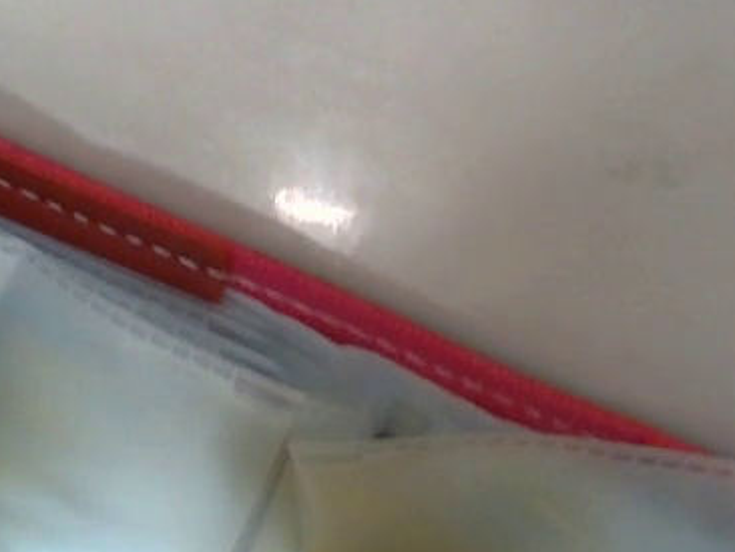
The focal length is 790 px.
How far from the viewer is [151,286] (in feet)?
0.26

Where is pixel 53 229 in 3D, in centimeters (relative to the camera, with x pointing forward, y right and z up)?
(8.0, -3.2, 0.5)

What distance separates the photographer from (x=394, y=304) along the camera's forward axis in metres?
0.08

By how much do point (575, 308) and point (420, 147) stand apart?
0.79 inches

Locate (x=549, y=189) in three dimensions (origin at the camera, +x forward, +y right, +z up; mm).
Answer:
(67, 15, 7)

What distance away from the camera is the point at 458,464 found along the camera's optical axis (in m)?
0.07

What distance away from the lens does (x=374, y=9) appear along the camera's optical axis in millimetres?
64

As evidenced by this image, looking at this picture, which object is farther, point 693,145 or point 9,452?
point 9,452

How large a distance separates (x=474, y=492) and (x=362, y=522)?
11 mm

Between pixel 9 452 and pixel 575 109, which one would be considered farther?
pixel 9 452

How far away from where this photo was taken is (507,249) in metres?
0.07

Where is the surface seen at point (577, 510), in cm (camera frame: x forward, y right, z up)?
(7.4, 2.0, -2.2)

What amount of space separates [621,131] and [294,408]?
0.04 m

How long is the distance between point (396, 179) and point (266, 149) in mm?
12

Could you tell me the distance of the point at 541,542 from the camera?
0.245 feet

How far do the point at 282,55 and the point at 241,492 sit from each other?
4.3cm

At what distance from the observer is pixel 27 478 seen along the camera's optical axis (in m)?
0.09

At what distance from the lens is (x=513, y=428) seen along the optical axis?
74 mm

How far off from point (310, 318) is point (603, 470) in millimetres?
31

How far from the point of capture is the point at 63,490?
0.289 feet
